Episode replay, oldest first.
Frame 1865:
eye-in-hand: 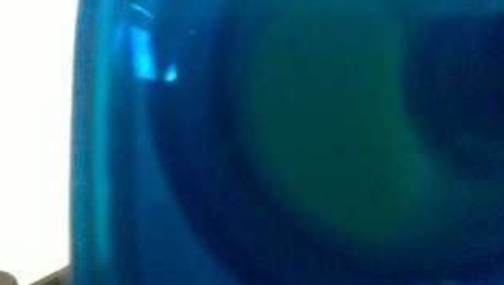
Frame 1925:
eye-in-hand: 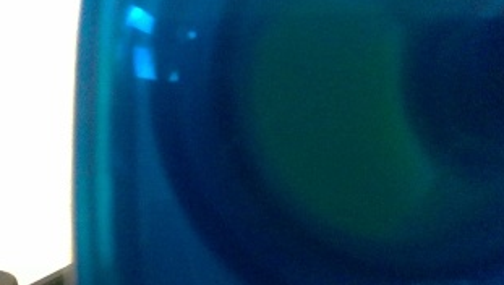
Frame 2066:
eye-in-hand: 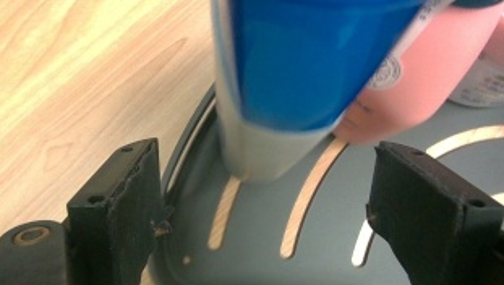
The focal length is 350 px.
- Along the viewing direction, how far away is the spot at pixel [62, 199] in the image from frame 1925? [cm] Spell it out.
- twenty-one centimetres
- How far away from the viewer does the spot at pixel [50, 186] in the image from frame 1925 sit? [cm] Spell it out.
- twenty-one centimetres
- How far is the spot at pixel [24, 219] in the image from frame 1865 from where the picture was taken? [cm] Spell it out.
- twenty-two centimetres
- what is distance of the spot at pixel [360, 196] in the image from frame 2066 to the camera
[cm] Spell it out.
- twenty centimetres
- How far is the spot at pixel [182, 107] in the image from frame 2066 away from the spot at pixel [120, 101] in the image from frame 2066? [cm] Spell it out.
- four centimetres
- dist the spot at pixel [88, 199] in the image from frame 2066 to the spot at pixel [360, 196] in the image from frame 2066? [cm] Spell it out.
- seventeen centimetres
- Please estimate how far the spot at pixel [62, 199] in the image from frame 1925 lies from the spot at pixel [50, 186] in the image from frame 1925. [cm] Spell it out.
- one centimetre
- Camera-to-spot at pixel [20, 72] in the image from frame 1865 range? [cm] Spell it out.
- twenty-three centimetres
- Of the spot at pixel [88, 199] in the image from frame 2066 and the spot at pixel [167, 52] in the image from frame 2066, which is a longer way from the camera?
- the spot at pixel [167, 52] in the image from frame 2066
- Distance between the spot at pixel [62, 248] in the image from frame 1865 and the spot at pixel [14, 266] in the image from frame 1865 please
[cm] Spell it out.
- three centimetres
